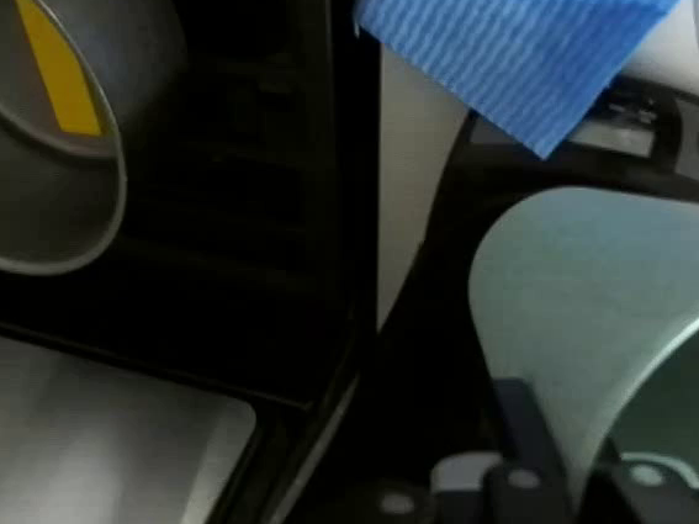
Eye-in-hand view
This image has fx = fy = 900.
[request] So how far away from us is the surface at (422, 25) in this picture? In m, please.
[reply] About 0.467 m.
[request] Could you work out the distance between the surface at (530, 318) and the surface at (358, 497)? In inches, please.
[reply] About 2.6 in.
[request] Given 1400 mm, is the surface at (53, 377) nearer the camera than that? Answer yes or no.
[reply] Yes.
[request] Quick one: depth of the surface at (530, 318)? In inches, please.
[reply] About 6.8 in.
